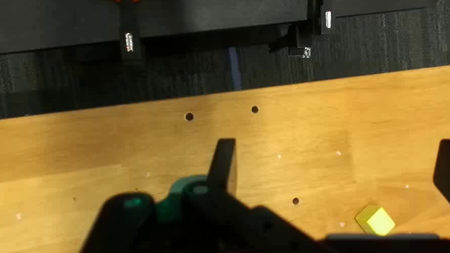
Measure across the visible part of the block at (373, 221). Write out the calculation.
True size ≈ 4.0 cm
Edges: (364, 230), (386, 212)
Size in the image = sqrt((386 - 364)^2 + (230 - 212)^2) = 28 px
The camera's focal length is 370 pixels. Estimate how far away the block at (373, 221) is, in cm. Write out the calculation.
Distance = focal length * true size / size in the image = 370 * 4.0 / 28 = 52.9 cm
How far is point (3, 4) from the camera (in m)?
0.418
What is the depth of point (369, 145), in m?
0.529
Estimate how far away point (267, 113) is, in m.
0.493
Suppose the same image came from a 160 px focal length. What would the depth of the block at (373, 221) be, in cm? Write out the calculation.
Distance = focal length * true size / size in the image = 160 * 4.0 / 28 = 22.9 cm
